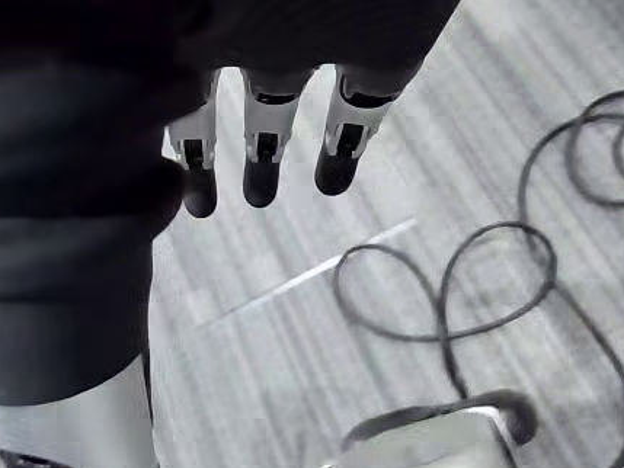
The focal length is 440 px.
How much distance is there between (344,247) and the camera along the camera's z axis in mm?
565

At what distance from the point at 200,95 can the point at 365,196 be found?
0.52 meters

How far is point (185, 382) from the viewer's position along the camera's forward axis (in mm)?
571

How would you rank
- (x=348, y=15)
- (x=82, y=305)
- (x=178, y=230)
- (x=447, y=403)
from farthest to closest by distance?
(x=178, y=230) > (x=447, y=403) > (x=348, y=15) > (x=82, y=305)

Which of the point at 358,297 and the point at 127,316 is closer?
the point at 127,316

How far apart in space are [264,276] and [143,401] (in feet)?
1.70

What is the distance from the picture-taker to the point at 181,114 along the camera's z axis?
5.8 centimetres

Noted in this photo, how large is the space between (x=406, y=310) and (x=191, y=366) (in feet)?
0.96

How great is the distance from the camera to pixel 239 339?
56.7 centimetres

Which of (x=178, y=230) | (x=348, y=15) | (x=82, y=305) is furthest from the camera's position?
(x=178, y=230)

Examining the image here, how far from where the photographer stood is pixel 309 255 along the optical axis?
57.6cm

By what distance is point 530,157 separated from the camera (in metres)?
0.53

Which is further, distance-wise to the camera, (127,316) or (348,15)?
(348,15)

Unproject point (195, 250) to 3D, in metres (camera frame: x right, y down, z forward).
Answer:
(-0.171, 0.024, 0.627)

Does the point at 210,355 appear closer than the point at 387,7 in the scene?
No

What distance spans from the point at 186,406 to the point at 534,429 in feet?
1.33

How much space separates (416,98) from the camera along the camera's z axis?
594 millimetres

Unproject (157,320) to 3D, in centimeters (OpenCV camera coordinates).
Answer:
(-22.6, 12.6, 61.2)

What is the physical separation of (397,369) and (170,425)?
310 millimetres

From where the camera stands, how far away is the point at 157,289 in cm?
62.6

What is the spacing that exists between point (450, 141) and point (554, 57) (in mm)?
141

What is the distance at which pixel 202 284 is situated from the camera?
0.61m

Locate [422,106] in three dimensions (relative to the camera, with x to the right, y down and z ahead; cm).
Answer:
(13.4, -15.7, 58.8)
